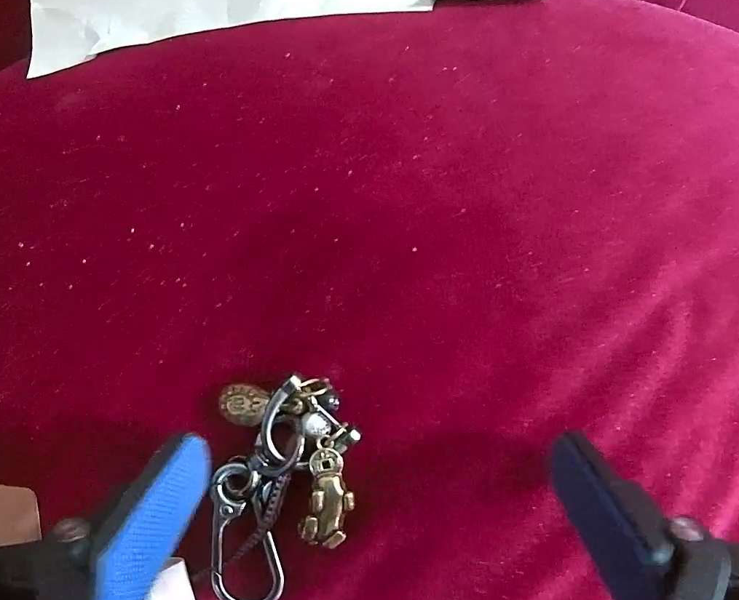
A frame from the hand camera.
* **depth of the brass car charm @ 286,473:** 11.8 cm
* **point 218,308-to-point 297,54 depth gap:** 3.6 cm
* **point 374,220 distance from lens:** 14.8 cm
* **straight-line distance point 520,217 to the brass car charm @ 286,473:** 11.3 cm
